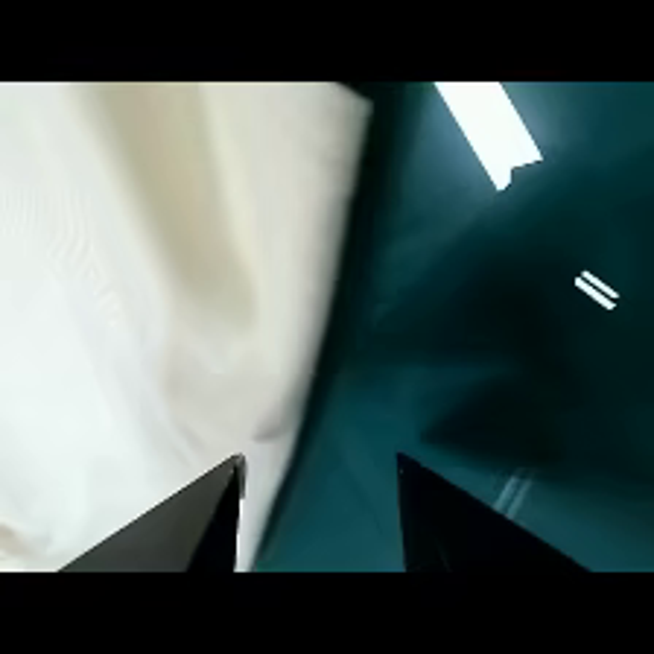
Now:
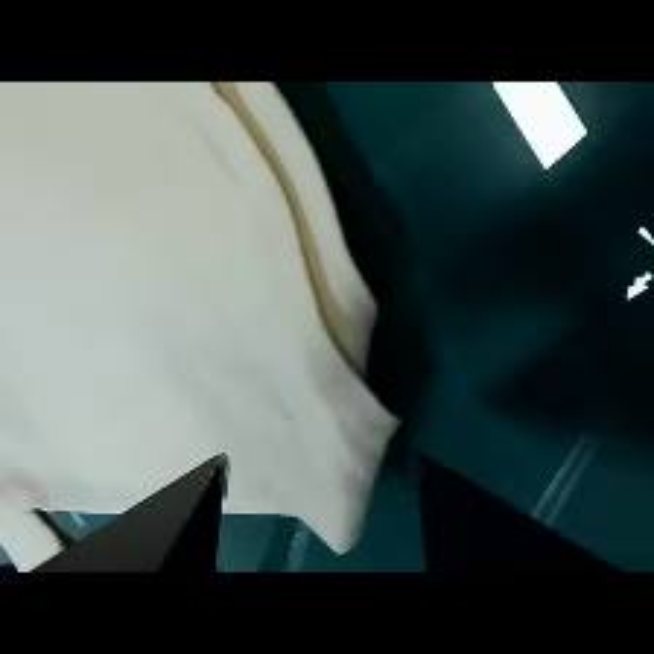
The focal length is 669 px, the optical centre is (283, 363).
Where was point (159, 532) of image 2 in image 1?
on the gripper
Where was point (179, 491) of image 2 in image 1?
on the gripper
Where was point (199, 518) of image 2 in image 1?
on the gripper
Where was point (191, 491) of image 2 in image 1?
on the gripper
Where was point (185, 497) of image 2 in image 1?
on the gripper
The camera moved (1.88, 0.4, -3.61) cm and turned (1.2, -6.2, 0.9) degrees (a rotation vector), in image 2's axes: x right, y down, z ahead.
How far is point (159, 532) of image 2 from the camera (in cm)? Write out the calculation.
Match in image 1: it moves with the camera, so can't triangulate
Estimated depth ≈ 14.5 cm
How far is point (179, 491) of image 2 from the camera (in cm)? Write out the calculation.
Match in image 1: it moves with the camera, so can't triangulate
Estimated depth ≈ 16.7 cm
